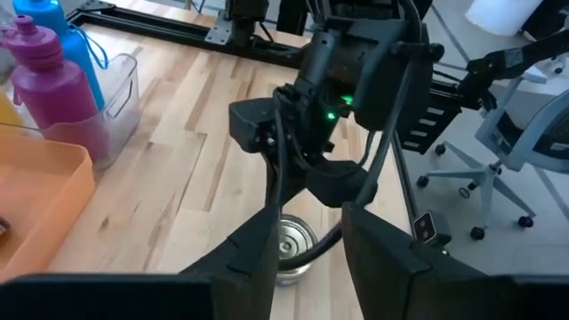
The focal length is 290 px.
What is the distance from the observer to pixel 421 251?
0.068m

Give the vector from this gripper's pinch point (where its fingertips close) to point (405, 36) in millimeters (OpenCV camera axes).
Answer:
(72, -106, 89)

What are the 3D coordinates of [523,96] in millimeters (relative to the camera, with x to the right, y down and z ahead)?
(1023, -287, 1233)

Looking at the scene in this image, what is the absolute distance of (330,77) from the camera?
251 millimetres

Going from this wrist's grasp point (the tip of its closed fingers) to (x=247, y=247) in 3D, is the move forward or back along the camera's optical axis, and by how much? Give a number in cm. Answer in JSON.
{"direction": "back", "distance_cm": 4.0}

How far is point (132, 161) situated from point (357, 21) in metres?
0.385

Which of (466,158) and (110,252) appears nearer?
(110,252)

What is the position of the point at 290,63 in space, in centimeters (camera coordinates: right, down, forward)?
(0.8, -24.3, 70.5)

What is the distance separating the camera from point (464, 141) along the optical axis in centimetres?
193.6

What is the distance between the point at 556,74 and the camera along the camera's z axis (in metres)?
3.193

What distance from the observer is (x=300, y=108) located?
26.8 cm

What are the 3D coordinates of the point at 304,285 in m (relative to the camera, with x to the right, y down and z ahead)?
(0.023, 0.160, 0.374)

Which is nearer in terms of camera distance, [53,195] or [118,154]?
[53,195]

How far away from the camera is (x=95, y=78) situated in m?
0.430

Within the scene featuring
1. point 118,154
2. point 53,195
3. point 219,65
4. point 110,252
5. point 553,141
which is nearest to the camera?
point 110,252

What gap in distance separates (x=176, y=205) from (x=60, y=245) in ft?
0.459

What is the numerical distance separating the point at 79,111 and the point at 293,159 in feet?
0.944

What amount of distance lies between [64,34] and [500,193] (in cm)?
218.9

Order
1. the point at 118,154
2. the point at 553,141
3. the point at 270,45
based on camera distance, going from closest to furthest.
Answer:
the point at 118,154 < the point at 270,45 < the point at 553,141

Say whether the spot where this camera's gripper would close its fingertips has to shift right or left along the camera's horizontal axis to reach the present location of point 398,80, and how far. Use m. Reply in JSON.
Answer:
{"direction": "right", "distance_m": 0.069}

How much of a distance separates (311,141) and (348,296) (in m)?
0.226

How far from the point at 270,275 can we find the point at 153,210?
36.9cm

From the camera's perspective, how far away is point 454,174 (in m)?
1.649

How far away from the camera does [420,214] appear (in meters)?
0.487

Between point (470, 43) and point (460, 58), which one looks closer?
point (460, 58)

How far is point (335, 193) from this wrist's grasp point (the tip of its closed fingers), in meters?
0.134

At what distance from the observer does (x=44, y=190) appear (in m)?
0.386
